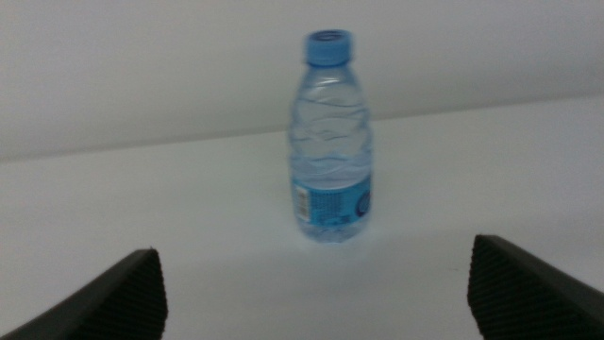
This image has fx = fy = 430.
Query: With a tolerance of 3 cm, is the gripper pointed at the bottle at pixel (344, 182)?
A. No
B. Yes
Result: A
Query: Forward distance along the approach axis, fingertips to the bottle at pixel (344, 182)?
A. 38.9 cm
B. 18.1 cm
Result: B
